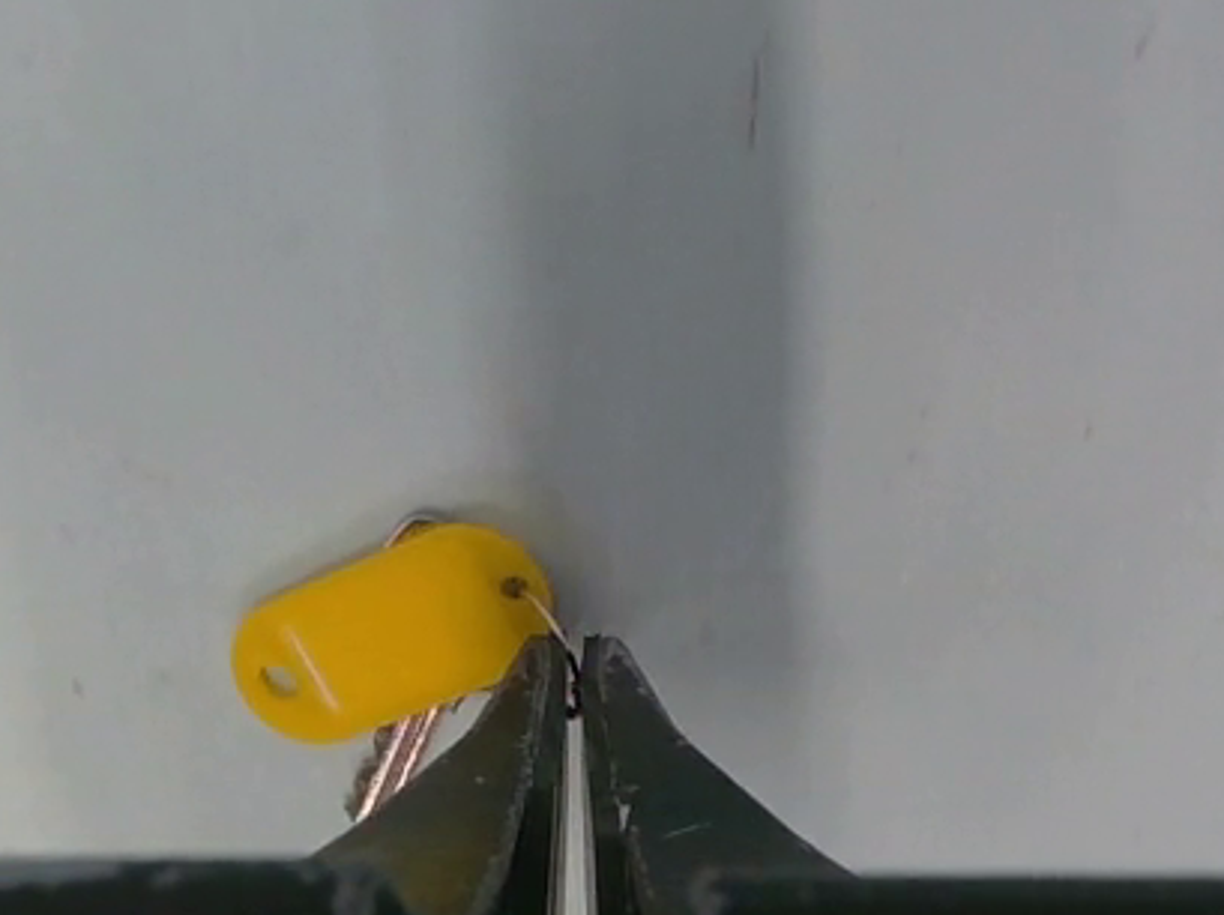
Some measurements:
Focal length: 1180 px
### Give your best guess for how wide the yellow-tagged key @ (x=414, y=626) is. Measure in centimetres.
2.2 cm

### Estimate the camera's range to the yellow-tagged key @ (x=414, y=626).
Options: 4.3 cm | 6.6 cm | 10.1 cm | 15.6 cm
15.6 cm

